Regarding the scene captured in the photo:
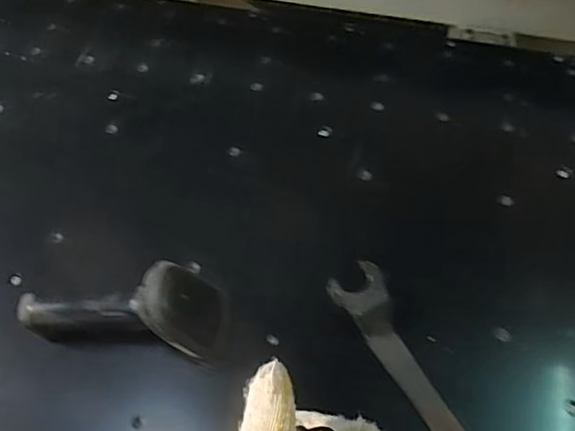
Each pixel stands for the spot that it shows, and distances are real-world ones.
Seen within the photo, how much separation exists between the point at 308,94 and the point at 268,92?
0.153ft

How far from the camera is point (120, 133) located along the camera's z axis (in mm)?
585

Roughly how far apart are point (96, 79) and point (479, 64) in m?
0.456

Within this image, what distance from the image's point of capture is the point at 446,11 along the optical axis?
98.4 cm

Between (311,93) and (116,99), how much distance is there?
0.224m

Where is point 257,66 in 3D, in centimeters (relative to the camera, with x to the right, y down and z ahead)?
(-3.6, -17.7, 63.7)

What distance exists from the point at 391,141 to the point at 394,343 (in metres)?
0.227

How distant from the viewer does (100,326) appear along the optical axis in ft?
1.479

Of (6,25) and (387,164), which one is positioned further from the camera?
(6,25)

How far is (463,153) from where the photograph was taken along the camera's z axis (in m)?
0.583

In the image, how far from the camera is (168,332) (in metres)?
0.408

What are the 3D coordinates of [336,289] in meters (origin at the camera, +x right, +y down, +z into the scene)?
(0.041, 0.062, 0.451)

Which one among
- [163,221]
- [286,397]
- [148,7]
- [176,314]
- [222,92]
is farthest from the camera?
[148,7]

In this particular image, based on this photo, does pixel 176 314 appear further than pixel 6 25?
No

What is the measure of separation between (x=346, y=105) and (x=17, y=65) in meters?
0.399

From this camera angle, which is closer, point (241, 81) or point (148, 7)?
point (241, 81)

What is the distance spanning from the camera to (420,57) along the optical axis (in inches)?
25.84

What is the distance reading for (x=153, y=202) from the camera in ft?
1.802

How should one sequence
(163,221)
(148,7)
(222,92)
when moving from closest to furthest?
(163,221)
(222,92)
(148,7)

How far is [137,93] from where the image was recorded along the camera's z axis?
24.23 inches

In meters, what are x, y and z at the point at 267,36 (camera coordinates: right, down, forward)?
(-0.025, -0.222, 0.663)

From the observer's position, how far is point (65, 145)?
0.569 metres

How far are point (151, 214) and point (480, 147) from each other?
1.167 ft
